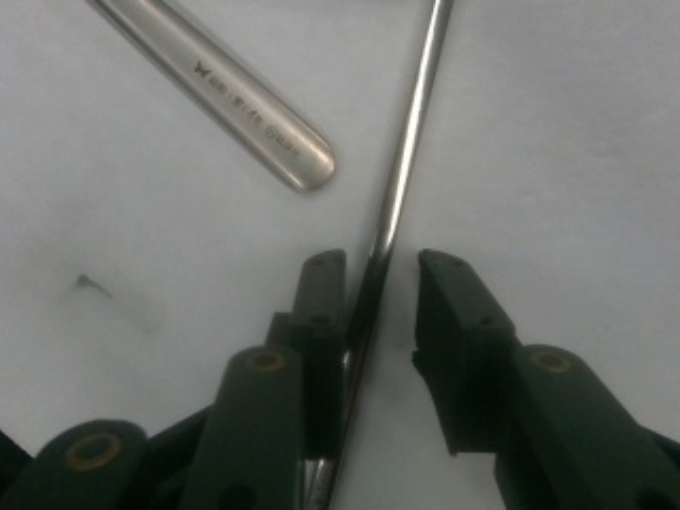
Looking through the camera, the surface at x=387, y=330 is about 4.6 in away.
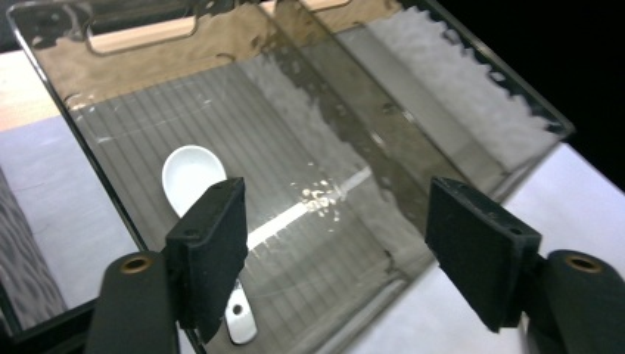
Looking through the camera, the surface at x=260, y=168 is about 10.4 in away.
